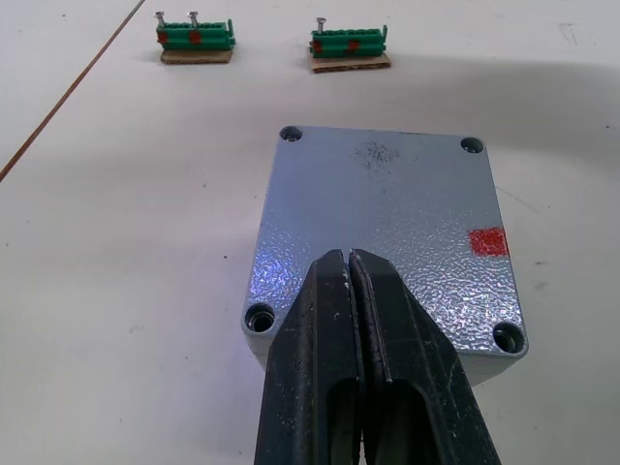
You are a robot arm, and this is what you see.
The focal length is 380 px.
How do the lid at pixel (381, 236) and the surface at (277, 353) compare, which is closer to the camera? the surface at (277, 353)
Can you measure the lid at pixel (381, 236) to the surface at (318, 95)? 149 mm
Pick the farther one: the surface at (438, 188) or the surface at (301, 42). the surface at (301, 42)
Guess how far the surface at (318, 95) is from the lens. 230 mm
